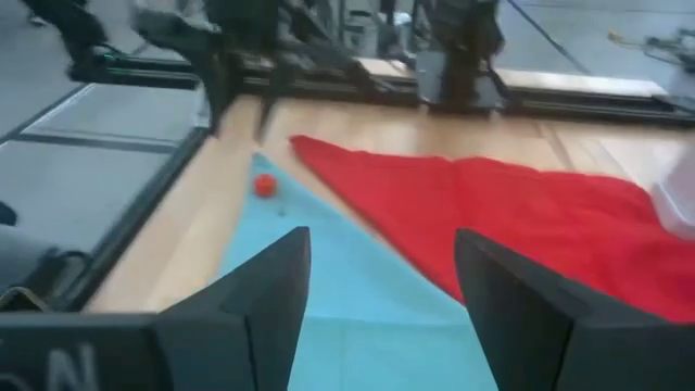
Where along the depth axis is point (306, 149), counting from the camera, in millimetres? Approx. 446 millimetres.
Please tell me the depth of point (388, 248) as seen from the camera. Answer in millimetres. Approx. 340 millimetres.
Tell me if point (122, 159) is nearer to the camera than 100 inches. Yes.
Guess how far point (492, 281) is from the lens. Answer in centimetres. Approx. 8.3 centimetres.
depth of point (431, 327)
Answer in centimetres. Approx. 27.7 centimetres.
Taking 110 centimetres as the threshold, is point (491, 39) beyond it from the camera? No.
